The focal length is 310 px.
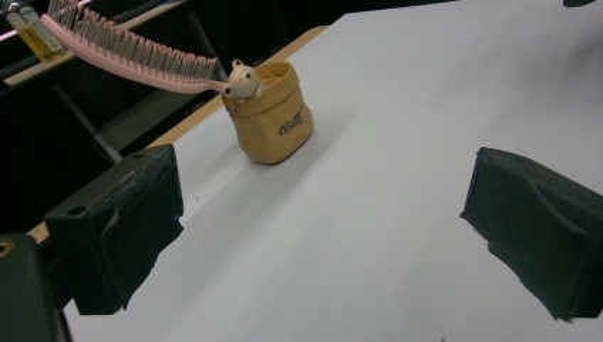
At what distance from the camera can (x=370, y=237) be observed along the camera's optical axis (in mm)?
219

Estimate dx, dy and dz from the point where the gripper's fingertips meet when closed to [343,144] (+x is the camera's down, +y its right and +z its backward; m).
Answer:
(-0.029, 0.032, -0.199)

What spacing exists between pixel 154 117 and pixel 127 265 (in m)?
1.841

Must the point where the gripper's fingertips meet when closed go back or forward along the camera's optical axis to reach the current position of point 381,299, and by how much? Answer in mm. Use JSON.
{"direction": "forward", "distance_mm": 71}

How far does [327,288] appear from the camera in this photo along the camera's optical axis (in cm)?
19.9

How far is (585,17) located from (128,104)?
5.820ft

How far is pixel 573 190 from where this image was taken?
0.214ft

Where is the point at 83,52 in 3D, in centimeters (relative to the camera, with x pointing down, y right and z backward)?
(-7.7, -14.2, -19.8)

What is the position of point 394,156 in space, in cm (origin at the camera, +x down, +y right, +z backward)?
(-1.4, 8.3, -27.5)

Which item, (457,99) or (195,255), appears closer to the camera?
(195,255)

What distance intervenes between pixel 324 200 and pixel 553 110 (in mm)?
204

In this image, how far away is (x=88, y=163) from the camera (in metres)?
1.504

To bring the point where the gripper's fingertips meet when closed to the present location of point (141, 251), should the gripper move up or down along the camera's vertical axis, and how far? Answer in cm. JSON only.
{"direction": "down", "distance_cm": 1.7}

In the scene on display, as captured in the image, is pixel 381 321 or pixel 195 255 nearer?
pixel 381 321

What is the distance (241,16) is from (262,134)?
224.5 cm

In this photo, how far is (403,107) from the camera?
32.6cm

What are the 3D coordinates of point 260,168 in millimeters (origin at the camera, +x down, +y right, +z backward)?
(-3, -43, -324)

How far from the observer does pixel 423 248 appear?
7.85 inches

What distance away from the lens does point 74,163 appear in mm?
1468

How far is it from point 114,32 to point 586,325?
318mm

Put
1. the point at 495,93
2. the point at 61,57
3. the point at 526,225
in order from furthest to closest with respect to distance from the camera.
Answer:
the point at 61,57 > the point at 495,93 > the point at 526,225

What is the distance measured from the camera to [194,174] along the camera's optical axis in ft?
1.173

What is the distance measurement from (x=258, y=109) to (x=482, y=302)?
221mm

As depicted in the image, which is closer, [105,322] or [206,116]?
[105,322]

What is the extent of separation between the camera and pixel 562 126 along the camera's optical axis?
239mm

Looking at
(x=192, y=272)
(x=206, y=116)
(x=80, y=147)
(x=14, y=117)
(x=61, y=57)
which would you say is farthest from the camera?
(x=80, y=147)

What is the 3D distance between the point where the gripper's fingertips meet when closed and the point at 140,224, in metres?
0.063
